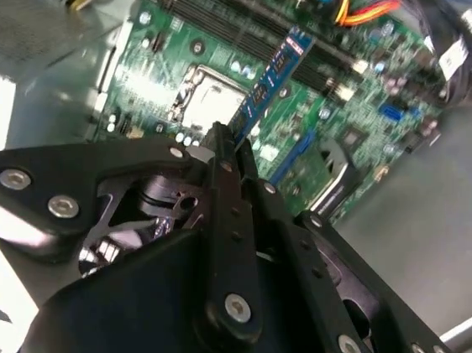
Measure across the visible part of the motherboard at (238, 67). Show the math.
Physical size ≈ 24.9 cm
Edge pixels: (132, 27), (433, 141)
Apparent size = √((433 − 132)² + (141 − 27)²) = 322 px
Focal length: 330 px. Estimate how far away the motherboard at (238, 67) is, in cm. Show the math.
Distance from the camera = focal length × physical size / apparent size = 330 × 24.9 / 322 = 25.5 cm
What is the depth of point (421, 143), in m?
0.266
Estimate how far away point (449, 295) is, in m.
0.195
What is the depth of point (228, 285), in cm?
6.9
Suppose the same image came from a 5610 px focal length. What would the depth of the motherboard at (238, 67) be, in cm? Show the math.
Distance from the camera = focal length × physical size / apparent size = 5610 × 24.9 / 322 = 433.8 cm
